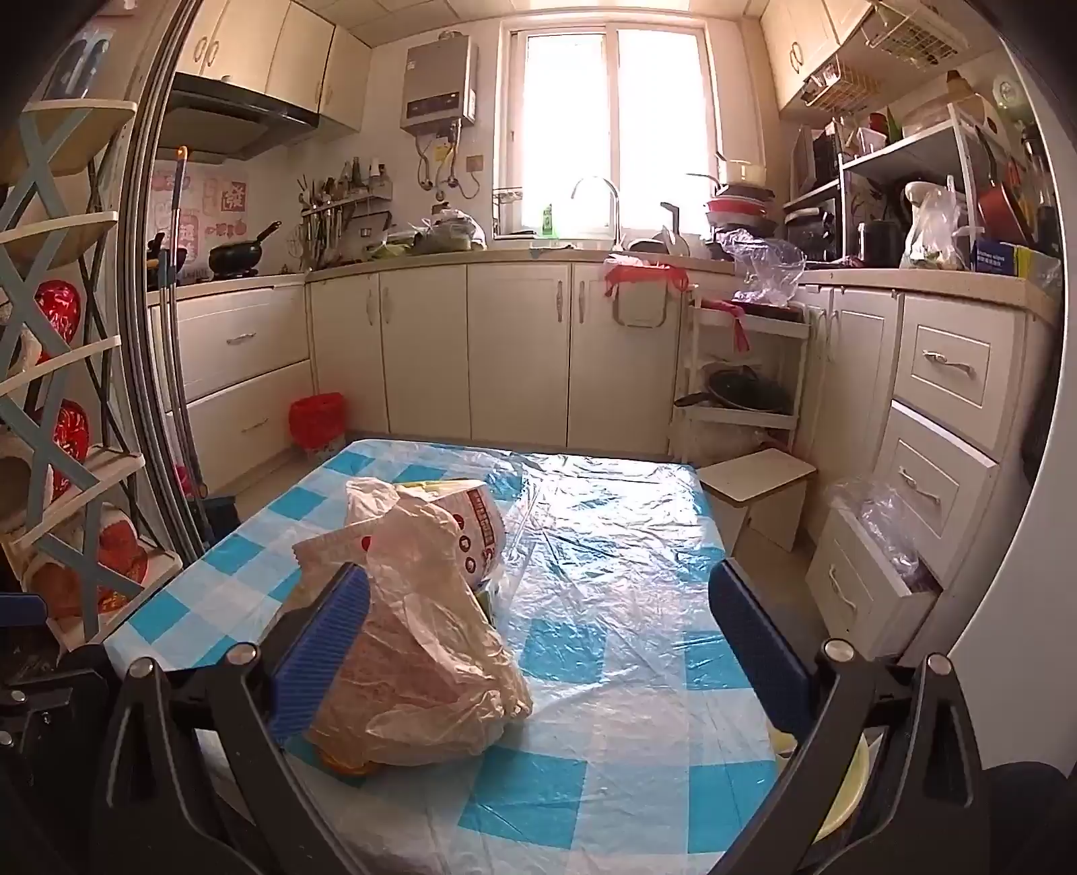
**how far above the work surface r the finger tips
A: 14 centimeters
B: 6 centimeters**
A

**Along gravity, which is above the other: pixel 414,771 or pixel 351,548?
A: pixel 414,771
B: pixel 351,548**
B

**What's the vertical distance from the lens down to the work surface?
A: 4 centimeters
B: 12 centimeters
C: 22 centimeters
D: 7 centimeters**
C

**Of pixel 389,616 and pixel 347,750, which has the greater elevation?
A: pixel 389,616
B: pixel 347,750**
A

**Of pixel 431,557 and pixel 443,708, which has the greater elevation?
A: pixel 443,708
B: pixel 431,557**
B

